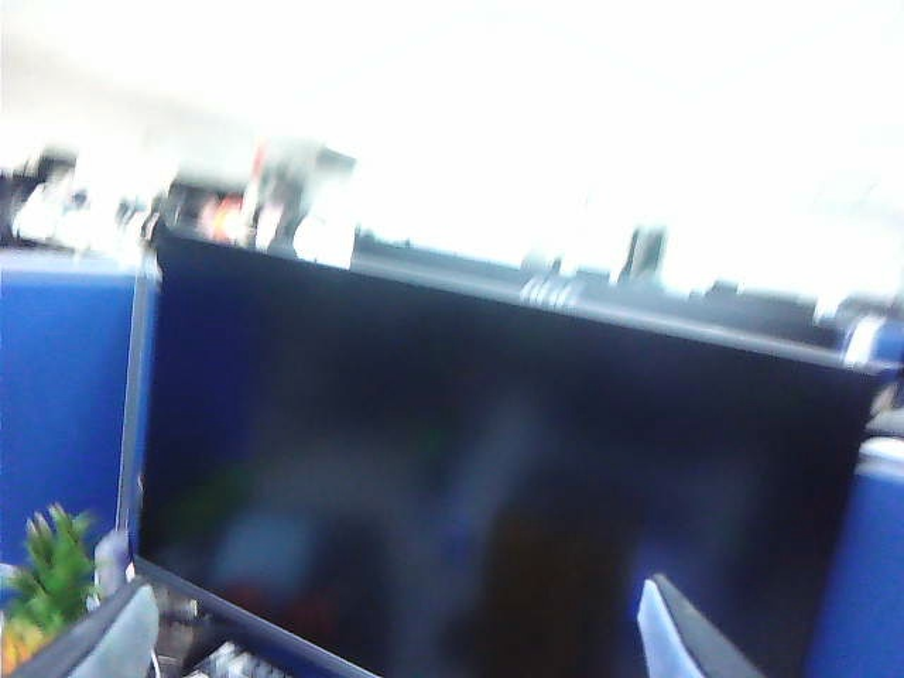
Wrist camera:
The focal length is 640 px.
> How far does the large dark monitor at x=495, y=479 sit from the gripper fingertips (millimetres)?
421
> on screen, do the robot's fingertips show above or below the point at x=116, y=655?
above
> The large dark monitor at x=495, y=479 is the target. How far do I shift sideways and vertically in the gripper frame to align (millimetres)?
30 right; 280 down
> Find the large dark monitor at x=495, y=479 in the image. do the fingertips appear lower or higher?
lower
